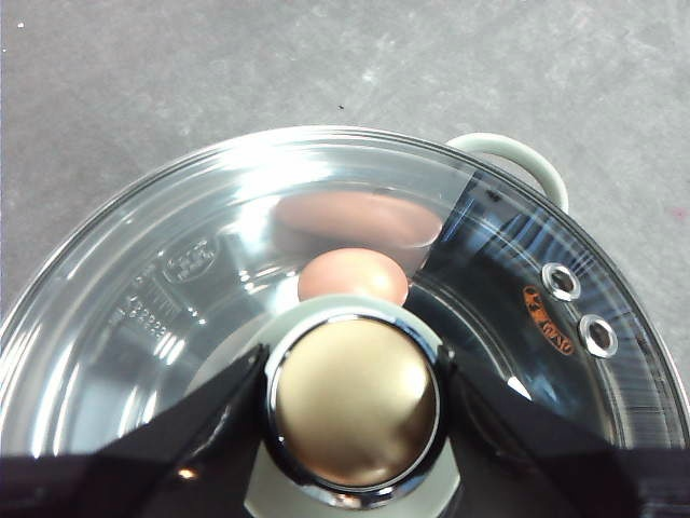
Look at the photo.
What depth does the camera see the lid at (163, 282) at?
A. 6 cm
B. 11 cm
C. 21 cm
C.
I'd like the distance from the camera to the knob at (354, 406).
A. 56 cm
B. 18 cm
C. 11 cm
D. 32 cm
C.
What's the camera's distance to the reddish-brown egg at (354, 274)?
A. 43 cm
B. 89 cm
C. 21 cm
C.
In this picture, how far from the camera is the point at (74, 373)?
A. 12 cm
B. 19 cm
B.
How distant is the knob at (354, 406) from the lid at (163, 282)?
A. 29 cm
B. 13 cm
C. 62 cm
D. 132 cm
B.
